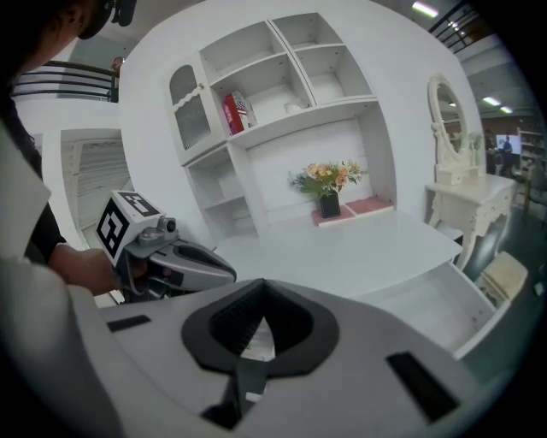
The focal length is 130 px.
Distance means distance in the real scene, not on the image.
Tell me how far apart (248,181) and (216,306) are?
0.647 metres

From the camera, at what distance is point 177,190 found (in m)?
0.924

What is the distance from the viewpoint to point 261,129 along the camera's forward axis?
512 mm

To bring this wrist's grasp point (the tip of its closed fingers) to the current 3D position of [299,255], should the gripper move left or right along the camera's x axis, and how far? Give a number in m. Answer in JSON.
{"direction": "right", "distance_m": 0.119}

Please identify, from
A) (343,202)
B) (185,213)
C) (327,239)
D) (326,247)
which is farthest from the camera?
(185,213)

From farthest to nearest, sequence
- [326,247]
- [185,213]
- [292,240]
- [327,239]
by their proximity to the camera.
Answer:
[185,213], [292,240], [327,239], [326,247]

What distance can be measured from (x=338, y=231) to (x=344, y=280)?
0.864 ft

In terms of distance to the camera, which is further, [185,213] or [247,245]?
[185,213]

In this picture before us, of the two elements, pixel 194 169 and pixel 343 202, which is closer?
pixel 194 169

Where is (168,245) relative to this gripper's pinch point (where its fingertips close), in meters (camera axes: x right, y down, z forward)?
(-0.130, -0.017, 0.043)

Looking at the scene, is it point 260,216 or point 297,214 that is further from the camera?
point 297,214

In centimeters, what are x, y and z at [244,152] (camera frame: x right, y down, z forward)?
(-14.4, -37.9, 69.0)

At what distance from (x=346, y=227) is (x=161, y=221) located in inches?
24.25

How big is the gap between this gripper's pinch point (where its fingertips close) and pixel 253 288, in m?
0.013

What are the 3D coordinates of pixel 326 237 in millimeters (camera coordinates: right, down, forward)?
(237, 78, 509)

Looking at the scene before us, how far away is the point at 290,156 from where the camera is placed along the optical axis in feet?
2.365

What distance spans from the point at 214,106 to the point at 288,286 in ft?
2.349

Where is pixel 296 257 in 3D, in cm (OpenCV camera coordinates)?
(9.9, 14.1, 45.7)

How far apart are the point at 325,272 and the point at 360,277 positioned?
0.324ft

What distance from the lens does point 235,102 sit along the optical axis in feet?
1.649

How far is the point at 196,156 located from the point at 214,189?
276mm

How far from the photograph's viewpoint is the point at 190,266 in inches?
4.96

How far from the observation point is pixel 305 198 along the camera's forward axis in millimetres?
788

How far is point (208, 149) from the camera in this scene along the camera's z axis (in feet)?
1.757

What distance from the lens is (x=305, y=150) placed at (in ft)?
2.263

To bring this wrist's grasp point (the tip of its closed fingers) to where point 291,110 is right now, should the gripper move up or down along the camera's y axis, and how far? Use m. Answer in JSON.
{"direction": "up", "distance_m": 0.527}

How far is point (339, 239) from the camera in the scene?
0.460 meters
